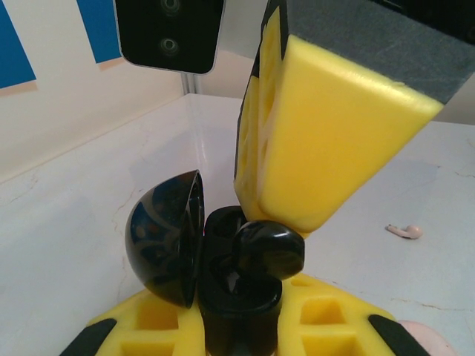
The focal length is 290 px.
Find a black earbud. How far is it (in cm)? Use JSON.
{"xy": [271, 248], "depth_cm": 6.3}
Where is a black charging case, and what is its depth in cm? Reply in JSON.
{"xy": [236, 300], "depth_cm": 6.9}
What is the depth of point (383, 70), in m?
0.061
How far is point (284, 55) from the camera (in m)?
0.062
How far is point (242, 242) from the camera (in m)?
0.065
